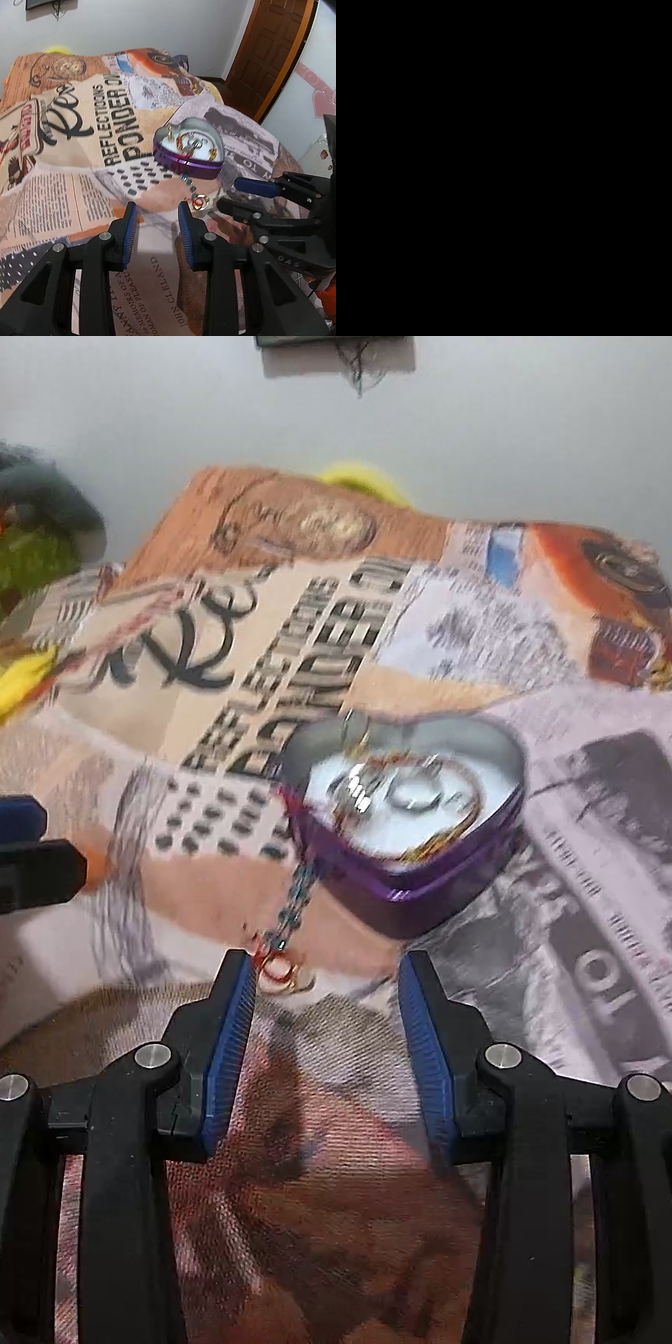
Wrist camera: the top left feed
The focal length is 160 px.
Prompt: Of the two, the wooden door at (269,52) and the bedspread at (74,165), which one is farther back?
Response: the wooden door

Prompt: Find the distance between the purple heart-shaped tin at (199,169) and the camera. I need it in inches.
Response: about 7.8 inches

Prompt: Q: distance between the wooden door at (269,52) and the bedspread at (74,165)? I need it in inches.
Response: about 82.5 inches

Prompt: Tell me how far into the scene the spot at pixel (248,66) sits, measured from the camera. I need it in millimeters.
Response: about 1515 millimeters

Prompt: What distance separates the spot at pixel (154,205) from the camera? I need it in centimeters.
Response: about 17.8 centimeters

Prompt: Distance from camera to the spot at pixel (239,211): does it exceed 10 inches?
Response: no

